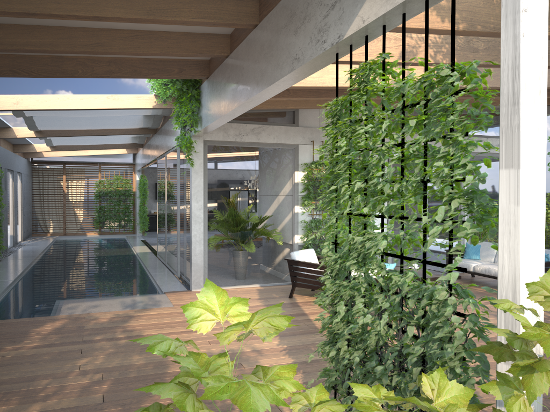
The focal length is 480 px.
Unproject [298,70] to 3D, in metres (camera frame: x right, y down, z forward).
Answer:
(0.20, -1.12, 3.92)

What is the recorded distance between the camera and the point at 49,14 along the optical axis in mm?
4196

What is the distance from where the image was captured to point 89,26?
529 cm

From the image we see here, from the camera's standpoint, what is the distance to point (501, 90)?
1.96m

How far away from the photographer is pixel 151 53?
220 inches

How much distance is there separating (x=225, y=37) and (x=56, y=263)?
8.86m

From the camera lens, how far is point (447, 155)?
2.38 meters

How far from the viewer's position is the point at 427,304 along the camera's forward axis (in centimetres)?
244

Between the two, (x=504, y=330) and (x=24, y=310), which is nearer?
(x=504, y=330)

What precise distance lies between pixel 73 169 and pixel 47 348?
1644 cm

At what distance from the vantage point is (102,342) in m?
5.41

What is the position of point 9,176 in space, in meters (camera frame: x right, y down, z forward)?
(-8.45, -0.95, 15.19)

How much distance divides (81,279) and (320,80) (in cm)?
658

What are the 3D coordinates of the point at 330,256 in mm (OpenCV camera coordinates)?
(404, 369, 3465)

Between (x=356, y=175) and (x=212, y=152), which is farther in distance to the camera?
(x=212, y=152)

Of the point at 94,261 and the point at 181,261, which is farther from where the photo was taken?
the point at 94,261

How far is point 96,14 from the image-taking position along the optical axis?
431cm

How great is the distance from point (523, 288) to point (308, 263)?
5.69 meters

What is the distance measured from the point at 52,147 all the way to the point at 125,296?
34.4ft

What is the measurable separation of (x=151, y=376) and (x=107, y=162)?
57.5 ft

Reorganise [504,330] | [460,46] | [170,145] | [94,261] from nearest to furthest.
1. [504,330]
2. [460,46]
3. [170,145]
4. [94,261]

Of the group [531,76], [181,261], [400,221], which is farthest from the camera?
[181,261]

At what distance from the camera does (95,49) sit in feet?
17.6
